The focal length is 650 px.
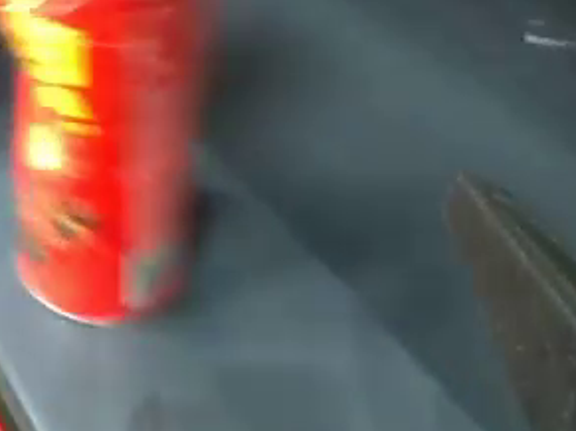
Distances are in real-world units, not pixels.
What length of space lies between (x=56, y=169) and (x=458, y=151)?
0.759 ft

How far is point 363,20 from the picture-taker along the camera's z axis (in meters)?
0.417

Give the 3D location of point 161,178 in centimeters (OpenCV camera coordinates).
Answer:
(-4.2, -1.2, 21.3)

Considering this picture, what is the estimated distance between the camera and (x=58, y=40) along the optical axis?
0.169 m

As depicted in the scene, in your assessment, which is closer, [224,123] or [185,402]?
[185,402]

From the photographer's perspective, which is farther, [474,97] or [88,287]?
[474,97]

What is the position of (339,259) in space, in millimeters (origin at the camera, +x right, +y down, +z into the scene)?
(22, 20, 302)

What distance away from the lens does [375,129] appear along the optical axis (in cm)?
36.4

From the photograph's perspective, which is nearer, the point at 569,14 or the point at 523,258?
the point at 523,258

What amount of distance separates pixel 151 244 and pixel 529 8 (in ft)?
0.760

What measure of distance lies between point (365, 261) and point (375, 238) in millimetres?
16

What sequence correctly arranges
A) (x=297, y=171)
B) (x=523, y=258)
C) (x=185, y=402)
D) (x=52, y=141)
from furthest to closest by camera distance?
(x=297, y=171) → (x=185, y=402) → (x=52, y=141) → (x=523, y=258)

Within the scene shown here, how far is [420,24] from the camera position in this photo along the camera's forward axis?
0.393m

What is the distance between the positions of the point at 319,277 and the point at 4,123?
174mm

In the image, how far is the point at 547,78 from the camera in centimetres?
36.0

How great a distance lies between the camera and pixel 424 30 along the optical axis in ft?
1.295

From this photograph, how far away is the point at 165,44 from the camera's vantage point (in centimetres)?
17.9

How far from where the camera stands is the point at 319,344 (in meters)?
0.271

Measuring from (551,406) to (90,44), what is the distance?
13.4cm

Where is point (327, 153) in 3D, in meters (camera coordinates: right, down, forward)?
(0.019, -0.032, 0.345)

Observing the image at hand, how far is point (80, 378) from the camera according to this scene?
0.781ft

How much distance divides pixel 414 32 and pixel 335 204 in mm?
137

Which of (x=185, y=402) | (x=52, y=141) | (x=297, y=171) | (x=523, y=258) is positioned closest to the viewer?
(x=523, y=258)
